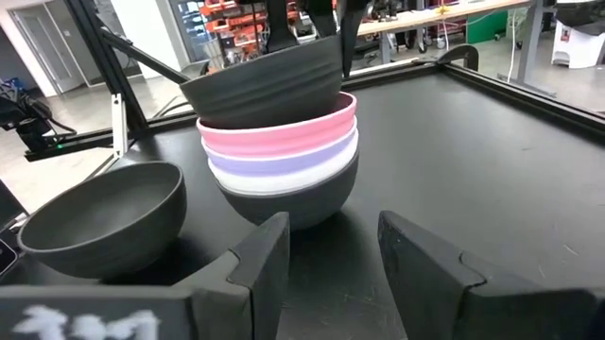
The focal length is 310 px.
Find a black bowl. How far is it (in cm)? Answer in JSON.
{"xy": [266, 87], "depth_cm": 22.4}
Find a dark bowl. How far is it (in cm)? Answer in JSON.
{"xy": [294, 202], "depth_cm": 25.8}
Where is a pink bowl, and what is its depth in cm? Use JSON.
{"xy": [285, 134], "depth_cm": 22.9}
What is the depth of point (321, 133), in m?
0.238
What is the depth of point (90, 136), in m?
0.780
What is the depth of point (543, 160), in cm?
33.8
